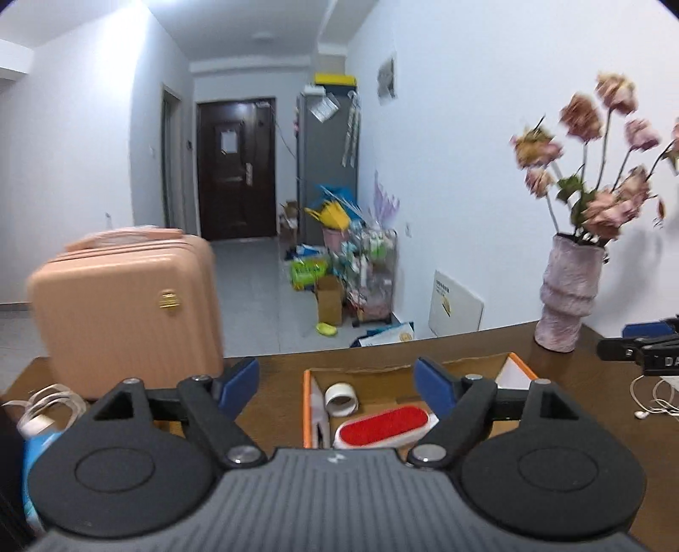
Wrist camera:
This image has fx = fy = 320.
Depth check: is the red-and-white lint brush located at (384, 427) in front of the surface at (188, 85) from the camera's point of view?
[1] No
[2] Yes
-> [2]
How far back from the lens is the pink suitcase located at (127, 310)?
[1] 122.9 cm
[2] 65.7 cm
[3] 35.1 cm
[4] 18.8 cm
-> [3]
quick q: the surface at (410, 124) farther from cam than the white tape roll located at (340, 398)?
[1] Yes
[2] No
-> [1]
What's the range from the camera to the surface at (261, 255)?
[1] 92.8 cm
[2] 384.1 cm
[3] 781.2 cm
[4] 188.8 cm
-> [2]
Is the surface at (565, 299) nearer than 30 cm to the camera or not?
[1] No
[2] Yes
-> [1]
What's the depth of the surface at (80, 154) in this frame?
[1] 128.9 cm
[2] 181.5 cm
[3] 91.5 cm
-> [2]
